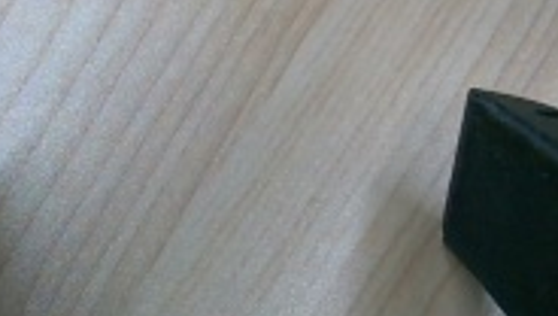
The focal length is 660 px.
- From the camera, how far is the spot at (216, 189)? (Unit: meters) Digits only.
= 0.104
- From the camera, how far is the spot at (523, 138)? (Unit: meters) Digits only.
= 0.078
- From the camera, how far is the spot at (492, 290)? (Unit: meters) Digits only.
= 0.096
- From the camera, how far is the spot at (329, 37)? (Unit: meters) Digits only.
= 0.120
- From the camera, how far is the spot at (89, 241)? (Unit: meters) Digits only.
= 0.097
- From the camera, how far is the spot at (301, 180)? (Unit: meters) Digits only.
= 0.107
